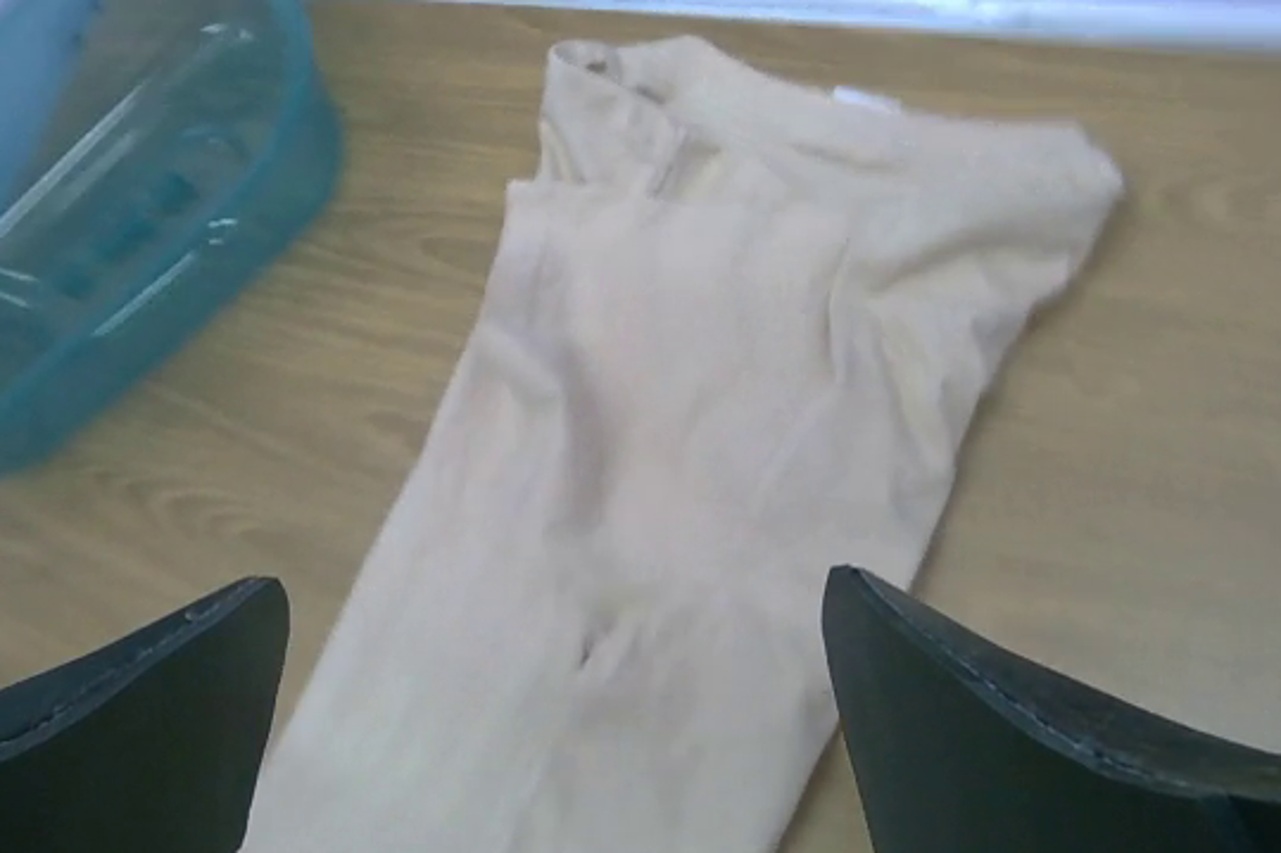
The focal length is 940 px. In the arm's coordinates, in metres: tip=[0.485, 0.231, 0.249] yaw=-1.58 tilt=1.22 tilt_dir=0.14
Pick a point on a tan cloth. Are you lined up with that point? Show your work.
Tan cloth: at (761, 293)
Spot straight below the gripper: (805, 695)
Offset right in the image: about -0.002 m
Offset up in the image: about 0.159 m
Image right, in the arm's axes = (cos(yaw), sin(yaw)) = (cos(-1.58), sin(-1.58)) = (-0.009, -1.000)
Image up, in the arm's axes = (-sin(yaw), cos(yaw)) = (1.000, -0.009)
Move = offset right * image right + offset up * image up = -0.002 * (-0.009, -1.000) + 0.159 * (1.000, -0.009) = (0.159, 0.001) m
Target = tip + move = (0.485, 0.231) + (0.159, 0.001) = (0.644, 0.232) m
Length of the move = sqrt(0.159^2 + 0.001^2) = 0.159 m
Lined up (within 0.02 m)? 0.159 >= 0.02, so no
